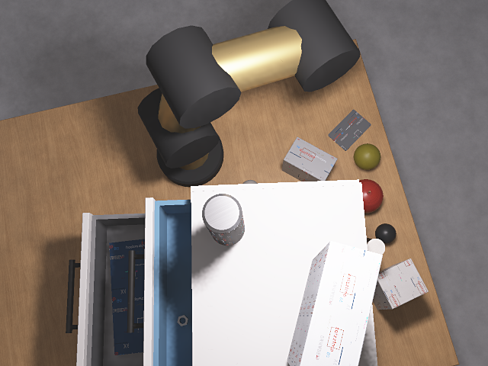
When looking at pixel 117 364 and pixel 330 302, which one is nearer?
pixel 330 302

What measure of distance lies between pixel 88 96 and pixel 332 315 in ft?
5.084

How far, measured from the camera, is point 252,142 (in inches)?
46.64

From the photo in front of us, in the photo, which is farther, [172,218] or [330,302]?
[172,218]

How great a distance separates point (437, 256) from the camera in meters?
1.737

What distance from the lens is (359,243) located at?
2.661ft

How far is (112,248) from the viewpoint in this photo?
3.294 feet

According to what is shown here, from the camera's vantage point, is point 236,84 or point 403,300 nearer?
point 236,84

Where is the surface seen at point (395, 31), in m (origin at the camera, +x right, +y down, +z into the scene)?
(0.549, -0.549, 1.934)

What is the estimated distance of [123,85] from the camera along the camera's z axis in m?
1.914

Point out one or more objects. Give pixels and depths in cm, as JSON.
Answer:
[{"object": "box", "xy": [398, 285], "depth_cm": 97.3}, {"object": "can", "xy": [224, 219], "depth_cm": 69.0}]

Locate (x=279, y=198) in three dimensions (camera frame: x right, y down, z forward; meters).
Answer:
(0.055, 0.024, 0.832)

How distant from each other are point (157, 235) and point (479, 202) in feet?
4.289

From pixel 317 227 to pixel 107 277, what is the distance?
431 mm

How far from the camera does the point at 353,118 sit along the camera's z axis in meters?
1.190

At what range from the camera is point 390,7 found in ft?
6.426

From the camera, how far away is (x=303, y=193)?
83.2cm

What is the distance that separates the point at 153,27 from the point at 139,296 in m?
1.268
